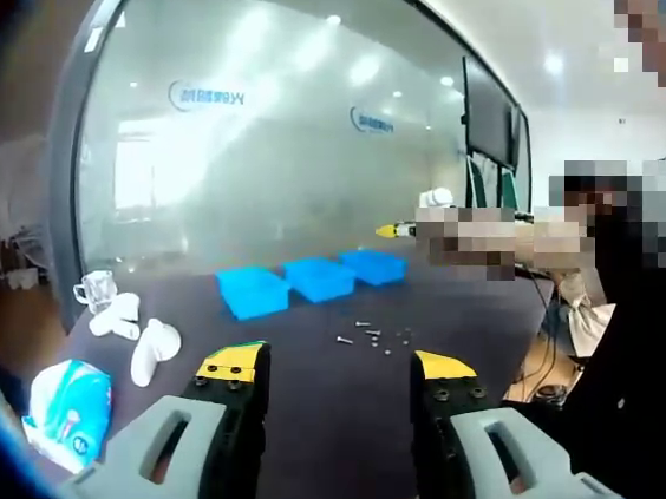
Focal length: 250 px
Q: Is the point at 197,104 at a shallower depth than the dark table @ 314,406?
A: No
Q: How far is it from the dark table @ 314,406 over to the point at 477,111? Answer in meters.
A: Somewhere around 0.997m.
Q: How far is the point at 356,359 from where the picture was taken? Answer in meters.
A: 0.330m, roughly.
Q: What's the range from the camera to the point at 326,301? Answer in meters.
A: Looks like 0.527m.
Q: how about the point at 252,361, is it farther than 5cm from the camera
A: Yes
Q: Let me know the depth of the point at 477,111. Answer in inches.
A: 27.9in.
